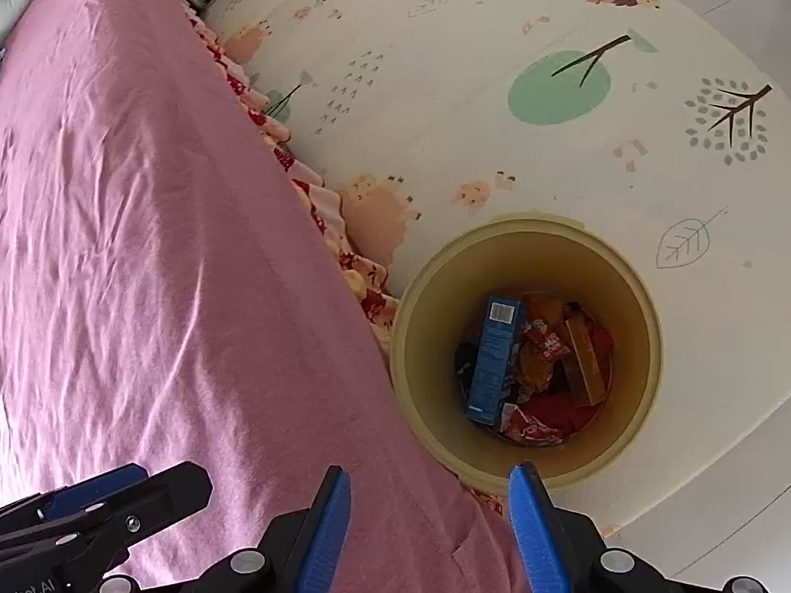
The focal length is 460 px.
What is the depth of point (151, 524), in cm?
12.4
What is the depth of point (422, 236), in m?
0.776
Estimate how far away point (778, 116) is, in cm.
57.1
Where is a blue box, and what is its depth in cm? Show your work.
Pixel: (492, 360)
Edges: (480, 424), (508, 298)
Size in pixels = √((508 - 480)² + (424 - 298)²) = 129 px
Physical size ≈ 18.2 cm
Depth = focal length · physical size / size in pixels = 460 · 18.2 / 129 = 64.9 cm
